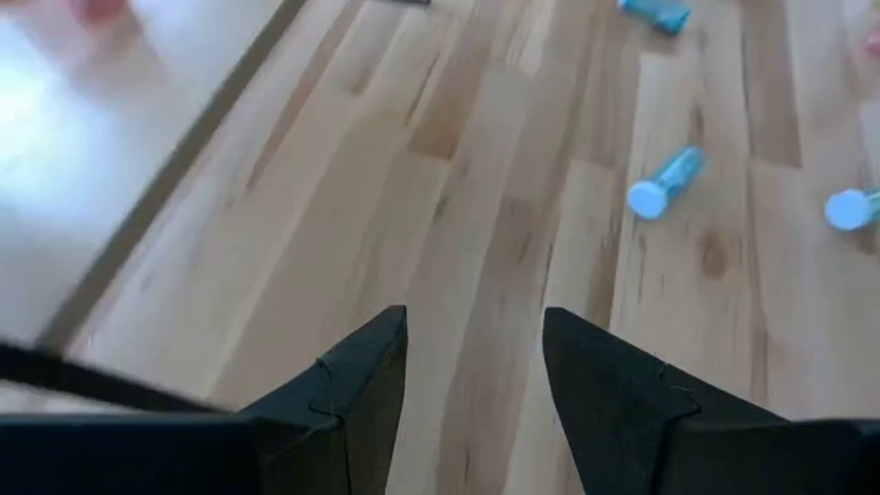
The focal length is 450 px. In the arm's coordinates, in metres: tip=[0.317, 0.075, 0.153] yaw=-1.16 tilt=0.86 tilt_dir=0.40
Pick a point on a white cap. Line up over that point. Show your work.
White cap: pixel (646, 198)
Spot straight below the gripper: (459, 425)
Offset right in the picture ~ 0.132 m
Offset up in the picture ~ 0.145 m
Picture right, in the arm's axes = (cos(yaw), sin(yaw)) = (cos(-1.16), sin(-1.16)) = (0.399, -0.917)
Picture up, in the arm's axes = (-sin(yaw), cos(yaw)) = (0.917, 0.399)
Move = offset right * picture right + offset up * picture up = 0.132 * (0.399, -0.917) + 0.145 * (0.917, 0.399) = (0.186, -0.063) m
Goal = tip + move = (0.317, 0.075) + (0.186, -0.063) = (0.503, 0.012) m
Length of the move = sqrt(0.186**2 + (-0.063)**2) = 0.196 m
Lined up before moving (within 0.02 m)? 0.196 >= 0.02, so no
